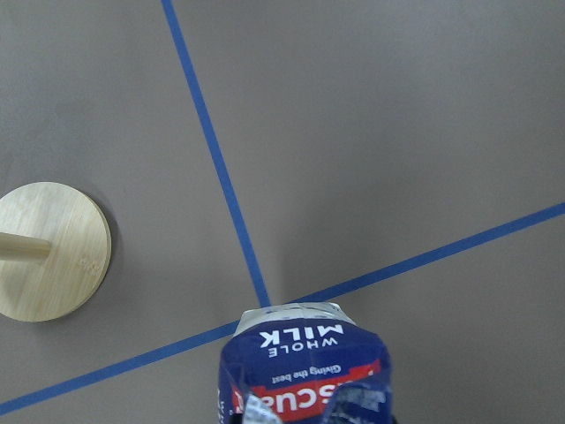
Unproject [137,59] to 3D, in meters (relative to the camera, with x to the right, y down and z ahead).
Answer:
(-0.147, -0.156, 0.414)

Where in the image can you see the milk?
(305, 370)

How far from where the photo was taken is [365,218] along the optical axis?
0.384 m

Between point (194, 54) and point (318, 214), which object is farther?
point (194, 54)

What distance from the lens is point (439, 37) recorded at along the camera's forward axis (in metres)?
0.408

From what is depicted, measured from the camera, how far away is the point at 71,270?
14.66 inches

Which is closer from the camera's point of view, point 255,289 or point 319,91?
point 255,289

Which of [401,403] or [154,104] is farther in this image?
[154,104]

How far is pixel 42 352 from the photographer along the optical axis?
375 millimetres

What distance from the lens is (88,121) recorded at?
40.6 cm

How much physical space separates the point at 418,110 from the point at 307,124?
0.108 m

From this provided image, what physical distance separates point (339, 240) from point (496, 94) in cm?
21.0

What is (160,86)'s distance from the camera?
40.9 cm

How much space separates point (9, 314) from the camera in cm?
36.9

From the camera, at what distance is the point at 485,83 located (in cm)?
40.0

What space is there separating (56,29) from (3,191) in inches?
6.86

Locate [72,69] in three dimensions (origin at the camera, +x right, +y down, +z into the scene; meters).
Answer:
(-0.212, -0.147, 0.414)

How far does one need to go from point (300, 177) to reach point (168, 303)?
0.559 ft
